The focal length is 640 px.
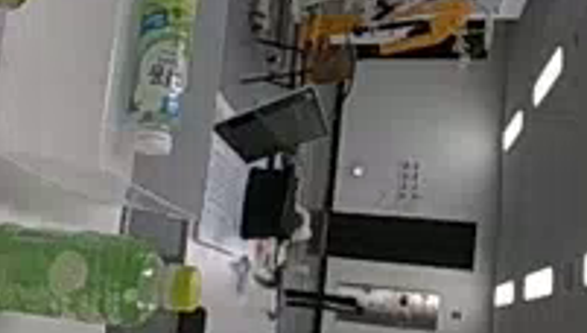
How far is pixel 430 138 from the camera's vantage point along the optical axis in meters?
8.02

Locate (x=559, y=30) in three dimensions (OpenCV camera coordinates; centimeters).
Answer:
(259.9, -134.5, 703.8)

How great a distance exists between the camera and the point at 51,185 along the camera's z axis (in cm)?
50.5

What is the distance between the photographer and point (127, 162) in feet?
2.15

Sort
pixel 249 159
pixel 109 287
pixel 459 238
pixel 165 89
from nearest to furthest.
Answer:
pixel 109 287
pixel 165 89
pixel 249 159
pixel 459 238

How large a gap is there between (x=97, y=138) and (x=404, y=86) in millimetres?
7871

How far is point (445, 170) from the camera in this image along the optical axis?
7.98 meters

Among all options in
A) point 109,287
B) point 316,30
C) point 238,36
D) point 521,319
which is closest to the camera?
point 109,287

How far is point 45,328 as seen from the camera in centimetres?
50.4

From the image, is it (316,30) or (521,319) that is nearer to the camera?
(316,30)

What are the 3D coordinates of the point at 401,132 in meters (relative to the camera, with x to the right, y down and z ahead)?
(1.249, -0.392, 8.058)

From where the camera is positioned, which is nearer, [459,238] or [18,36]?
[18,36]

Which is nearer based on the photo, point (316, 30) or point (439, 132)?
point (316, 30)

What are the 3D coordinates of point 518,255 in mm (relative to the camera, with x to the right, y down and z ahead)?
(2401, 992, 7426)

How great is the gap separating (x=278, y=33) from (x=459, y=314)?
446.7 cm

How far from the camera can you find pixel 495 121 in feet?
26.03

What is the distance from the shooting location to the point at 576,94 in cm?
626.5

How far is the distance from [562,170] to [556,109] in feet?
2.31

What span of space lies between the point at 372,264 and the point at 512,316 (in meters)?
1.63

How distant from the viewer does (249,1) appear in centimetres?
443.0

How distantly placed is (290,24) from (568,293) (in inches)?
131.78

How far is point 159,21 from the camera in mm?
639

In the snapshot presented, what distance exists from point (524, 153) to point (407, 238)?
1.60 m
